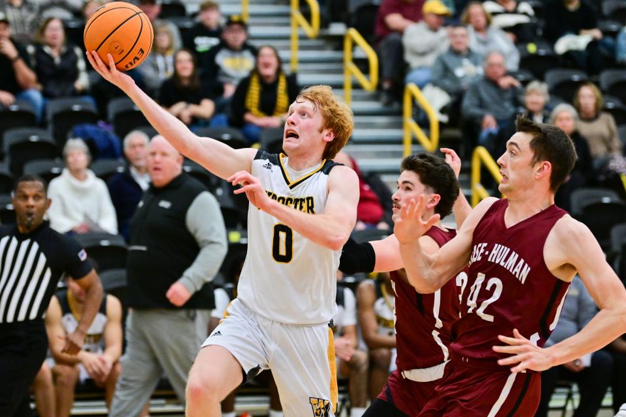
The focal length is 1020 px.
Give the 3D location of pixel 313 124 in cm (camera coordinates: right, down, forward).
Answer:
(0, -47, 564)

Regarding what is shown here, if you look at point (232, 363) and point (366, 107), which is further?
point (366, 107)

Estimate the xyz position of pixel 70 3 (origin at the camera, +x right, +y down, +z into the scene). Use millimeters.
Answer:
(-3328, -2810, 13984)

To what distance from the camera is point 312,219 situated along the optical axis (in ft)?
16.5

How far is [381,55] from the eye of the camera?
13.7 metres

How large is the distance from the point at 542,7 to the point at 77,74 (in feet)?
25.9

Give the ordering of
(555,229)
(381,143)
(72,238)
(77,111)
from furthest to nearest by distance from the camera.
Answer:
1. (381,143)
2. (77,111)
3. (72,238)
4. (555,229)

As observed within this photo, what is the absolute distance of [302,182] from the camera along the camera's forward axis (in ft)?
18.3

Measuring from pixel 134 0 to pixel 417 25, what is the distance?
156 inches

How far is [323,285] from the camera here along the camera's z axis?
5570 millimetres

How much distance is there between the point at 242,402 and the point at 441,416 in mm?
4877

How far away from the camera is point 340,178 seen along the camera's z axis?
5488 millimetres

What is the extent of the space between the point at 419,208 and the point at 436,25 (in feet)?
30.1

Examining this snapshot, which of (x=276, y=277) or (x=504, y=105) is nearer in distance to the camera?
(x=276, y=277)

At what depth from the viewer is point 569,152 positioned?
488cm

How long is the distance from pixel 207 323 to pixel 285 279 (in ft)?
10.0

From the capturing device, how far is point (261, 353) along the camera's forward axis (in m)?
5.41

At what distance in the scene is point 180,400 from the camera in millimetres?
8766

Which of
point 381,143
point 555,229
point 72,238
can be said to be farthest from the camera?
point 381,143

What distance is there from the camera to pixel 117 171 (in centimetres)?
1074

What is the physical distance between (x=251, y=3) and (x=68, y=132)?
17.6 feet

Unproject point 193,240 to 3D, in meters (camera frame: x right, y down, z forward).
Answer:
(-0.94, 0.26, 8.10)

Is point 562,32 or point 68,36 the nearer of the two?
point 68,36
